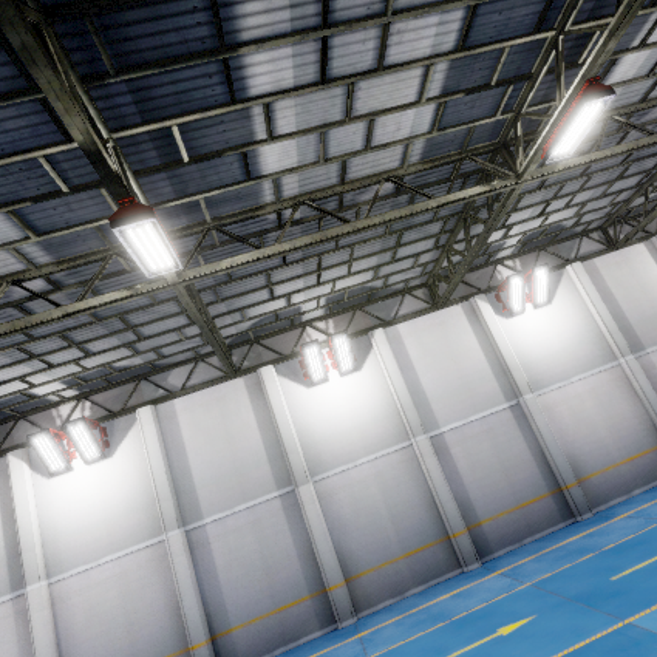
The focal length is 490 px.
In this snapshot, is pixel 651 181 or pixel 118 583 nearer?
pixel 118 583

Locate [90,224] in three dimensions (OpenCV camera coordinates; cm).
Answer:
(-417, -184, 887)

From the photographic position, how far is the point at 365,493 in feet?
51.2

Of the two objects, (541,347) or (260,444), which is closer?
(260,444)

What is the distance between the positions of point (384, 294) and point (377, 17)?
11.4 m

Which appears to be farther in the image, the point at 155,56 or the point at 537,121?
the point at 537,121

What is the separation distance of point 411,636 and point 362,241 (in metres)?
9.47

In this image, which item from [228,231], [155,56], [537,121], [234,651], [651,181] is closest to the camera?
[155,56]

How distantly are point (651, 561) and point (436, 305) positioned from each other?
394 inches

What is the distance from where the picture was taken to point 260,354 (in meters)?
17.1

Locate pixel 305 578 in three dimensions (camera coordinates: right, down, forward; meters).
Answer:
(-0.64, 7.35, 14.79)

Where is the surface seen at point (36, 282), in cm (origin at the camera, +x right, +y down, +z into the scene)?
(-575, -94, 1004)

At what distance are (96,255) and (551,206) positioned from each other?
43.4 ft

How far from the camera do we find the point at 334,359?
16.9m

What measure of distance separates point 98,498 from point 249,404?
5215 millimetres

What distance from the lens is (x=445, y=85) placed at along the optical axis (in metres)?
8.67

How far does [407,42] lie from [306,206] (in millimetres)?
4079

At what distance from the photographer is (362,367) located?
16.9m

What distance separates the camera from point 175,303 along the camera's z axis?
12901 mm

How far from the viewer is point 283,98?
7.62 meters

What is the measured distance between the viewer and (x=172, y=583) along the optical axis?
1469 centimetres

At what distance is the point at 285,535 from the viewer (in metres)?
15.2

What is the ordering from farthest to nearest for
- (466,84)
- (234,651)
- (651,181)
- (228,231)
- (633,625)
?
1. (651,181)
2. (234,651)
3. (228,231)
4. (466,84)
5. (633,625)
